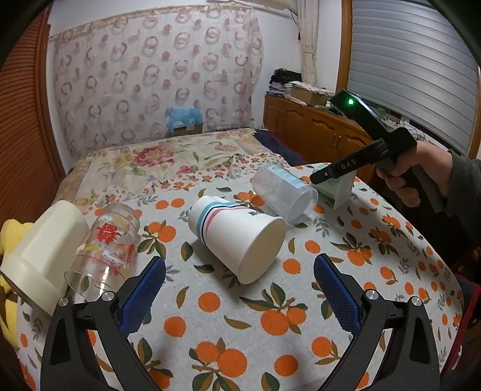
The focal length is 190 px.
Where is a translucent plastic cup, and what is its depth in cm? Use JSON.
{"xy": [288, 194], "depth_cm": 21.8}
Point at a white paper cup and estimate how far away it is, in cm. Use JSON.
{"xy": [246, 238], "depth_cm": 14.3}
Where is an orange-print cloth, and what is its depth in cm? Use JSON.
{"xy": [209, 330], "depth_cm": 13.6}
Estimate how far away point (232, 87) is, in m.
1.77
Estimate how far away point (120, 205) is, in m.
0.18
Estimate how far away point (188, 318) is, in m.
0.14
